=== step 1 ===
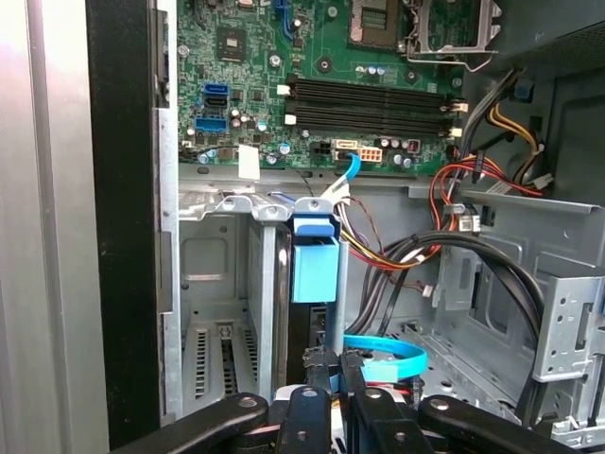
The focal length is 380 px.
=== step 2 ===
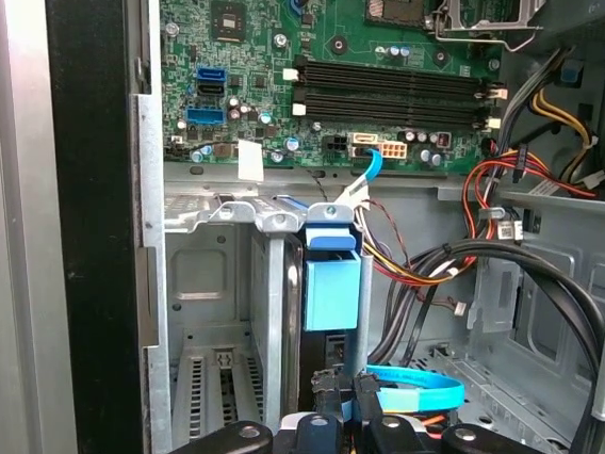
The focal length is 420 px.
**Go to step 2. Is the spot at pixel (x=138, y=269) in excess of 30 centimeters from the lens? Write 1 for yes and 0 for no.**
0

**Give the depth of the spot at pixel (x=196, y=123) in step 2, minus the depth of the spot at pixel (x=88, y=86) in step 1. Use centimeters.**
15.0 centimeters.

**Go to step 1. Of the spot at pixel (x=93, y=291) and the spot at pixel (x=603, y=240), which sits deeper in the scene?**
The spot at pixel (x=93, y=291).

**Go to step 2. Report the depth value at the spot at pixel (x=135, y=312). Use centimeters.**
Around 12.8 centimeters.

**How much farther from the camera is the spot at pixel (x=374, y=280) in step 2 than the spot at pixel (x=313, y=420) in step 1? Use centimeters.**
23.6 centimeters.

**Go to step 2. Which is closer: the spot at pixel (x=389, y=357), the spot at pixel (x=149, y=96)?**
The spot at pixel (x=149, y=96).

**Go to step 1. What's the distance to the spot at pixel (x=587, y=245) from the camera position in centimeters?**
Around 22.0 centimeters.

